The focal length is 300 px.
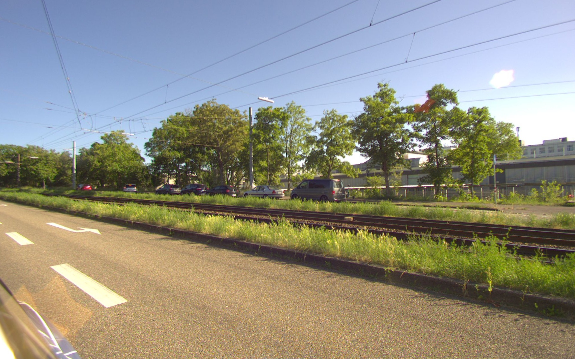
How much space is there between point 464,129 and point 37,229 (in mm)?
27779

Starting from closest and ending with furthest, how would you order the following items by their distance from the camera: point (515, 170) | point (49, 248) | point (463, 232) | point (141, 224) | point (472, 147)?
point (49, 248) < point (463, 232) < point (141, 224) < point (472, 147) < point (515, 170)

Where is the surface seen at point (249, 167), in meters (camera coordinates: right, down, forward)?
(-4.69, -1.46, 41.69)

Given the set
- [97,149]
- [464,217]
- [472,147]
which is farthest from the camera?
[97,149]

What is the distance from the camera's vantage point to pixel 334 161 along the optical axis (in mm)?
36124

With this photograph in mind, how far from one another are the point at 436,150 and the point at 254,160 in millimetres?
22761

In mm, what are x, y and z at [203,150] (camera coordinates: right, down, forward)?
(-14611, -4944, 54997)

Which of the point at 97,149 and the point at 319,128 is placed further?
the point at 97,149

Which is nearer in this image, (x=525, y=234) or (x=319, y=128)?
(x=525, y=234)

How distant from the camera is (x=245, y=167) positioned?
42.0 meters

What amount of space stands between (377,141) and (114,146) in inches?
2286

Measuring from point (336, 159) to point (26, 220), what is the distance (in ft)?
94.9

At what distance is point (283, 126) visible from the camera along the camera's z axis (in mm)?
37681

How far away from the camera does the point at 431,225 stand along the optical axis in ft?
34.5

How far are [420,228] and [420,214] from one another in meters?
3.06

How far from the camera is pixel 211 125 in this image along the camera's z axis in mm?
39655

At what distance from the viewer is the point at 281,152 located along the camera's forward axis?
3566 centimetres

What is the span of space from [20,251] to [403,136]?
23.2 meters

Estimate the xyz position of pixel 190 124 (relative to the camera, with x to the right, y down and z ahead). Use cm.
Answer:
(-1273, -727, 4101)

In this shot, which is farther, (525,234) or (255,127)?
(255,127)

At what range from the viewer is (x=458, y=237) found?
7824 mm

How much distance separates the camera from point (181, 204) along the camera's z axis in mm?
22732

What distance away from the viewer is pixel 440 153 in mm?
26850
